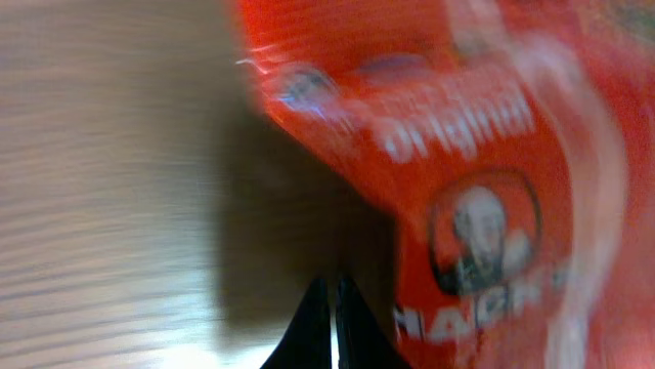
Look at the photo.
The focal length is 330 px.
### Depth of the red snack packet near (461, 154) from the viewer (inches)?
Estimated at 3.6 in.

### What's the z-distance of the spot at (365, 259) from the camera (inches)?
I'd say 3.8 in.

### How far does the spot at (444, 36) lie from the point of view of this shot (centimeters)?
Close to 8.9 cm.

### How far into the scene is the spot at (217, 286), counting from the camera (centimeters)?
It's roughly 9.6 cm from the lens.

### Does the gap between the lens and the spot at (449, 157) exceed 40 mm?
yes

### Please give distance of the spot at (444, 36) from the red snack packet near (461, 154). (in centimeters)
I get 3.2 cm.

